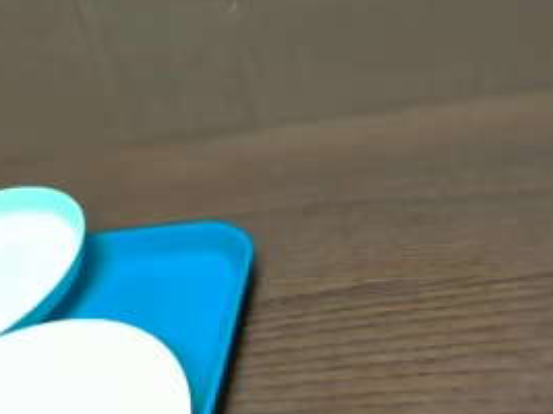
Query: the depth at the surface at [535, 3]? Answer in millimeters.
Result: 561 mm.
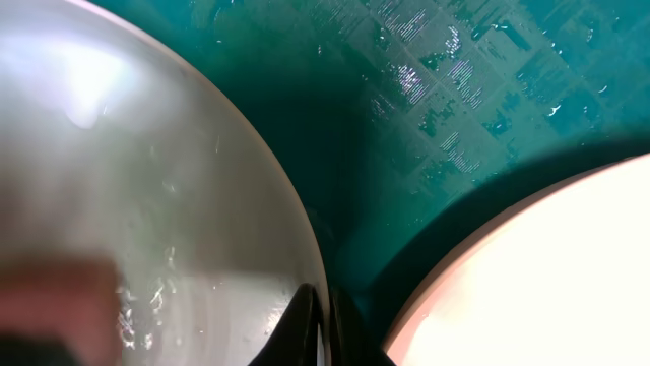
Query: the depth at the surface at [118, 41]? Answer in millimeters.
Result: 88 mm.
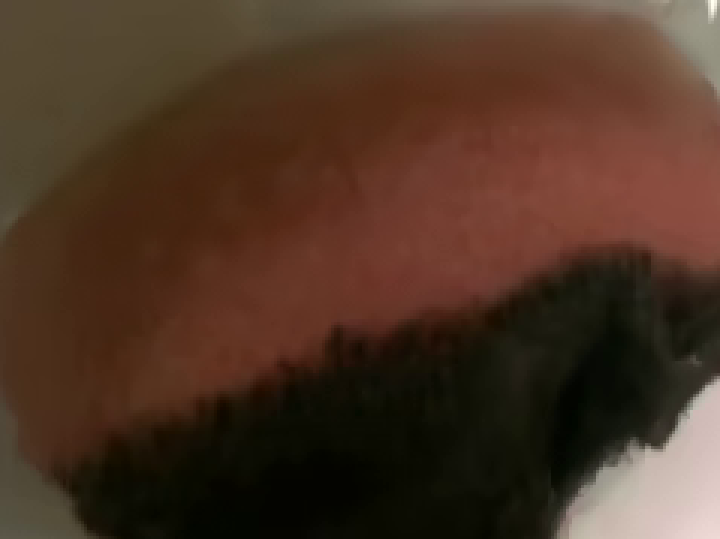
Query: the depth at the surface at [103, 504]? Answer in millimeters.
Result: 82 mm.
